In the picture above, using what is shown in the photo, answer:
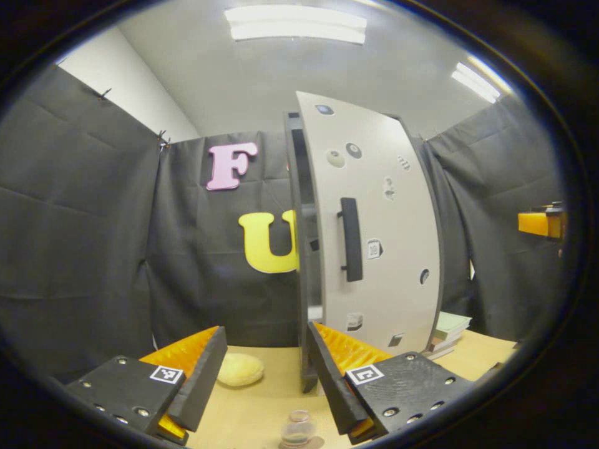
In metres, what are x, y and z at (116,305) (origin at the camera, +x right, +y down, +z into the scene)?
(-0.770, 0.408, 0.515)

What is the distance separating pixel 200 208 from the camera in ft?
3.051

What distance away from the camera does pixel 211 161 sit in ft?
3.395

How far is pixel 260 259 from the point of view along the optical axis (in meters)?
0.877

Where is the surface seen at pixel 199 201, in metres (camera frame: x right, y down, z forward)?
(-0.517, -0.139, 0.943)

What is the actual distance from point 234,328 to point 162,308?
0.406 m

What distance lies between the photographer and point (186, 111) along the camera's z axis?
1.945 m

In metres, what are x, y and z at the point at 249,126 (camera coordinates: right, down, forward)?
(-0.660, -1.630, 2.504)

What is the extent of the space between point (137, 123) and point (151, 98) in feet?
3.148

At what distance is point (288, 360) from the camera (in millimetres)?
689

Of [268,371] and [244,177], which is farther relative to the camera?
[244,177]

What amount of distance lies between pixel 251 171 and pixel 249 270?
0.594 m

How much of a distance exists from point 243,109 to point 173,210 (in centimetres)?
205.1

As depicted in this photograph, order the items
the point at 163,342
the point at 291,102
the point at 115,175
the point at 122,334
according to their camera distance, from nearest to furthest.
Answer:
1. the point at 122,334
2. the point at 115,175
3. the point at 163,342
4. the point at 291,102

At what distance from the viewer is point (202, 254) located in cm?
86.1

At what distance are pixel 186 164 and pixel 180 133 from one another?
4.606 ft

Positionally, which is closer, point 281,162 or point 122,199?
point 122,199

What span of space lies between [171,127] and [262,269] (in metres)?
2.084

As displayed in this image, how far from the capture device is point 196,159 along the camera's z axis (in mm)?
1030

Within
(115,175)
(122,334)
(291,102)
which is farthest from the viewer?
(291,102)

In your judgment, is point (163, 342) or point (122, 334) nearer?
point (122, 334)

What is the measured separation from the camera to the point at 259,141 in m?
1.114

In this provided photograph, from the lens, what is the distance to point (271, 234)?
0.917 metres
